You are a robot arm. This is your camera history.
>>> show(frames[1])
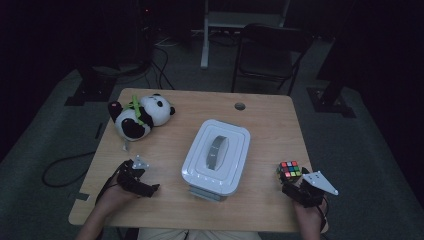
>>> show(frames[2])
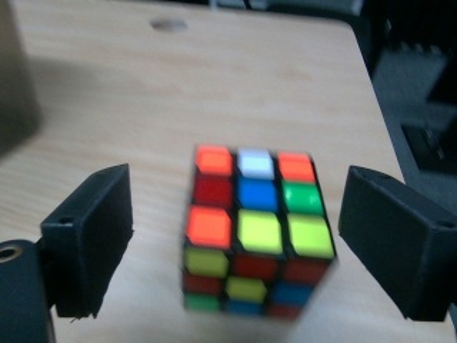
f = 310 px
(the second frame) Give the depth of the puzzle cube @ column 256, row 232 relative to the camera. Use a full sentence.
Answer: Judging by eye, the puzzle cube @ column 256, row 232 is 11.4cm from the camera.
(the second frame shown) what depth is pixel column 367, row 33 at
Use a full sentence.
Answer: Looking through the camera, pixel column 367, row 33 is about 95.1cm away.
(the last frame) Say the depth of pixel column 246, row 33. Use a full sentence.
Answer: The estimated depth of pixel column 246, row 33 from the camera is 40.7cm.
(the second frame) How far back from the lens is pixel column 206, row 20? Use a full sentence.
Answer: Along the camera's viewing axis, pixel column 206, row 20 is 43.3cm out.
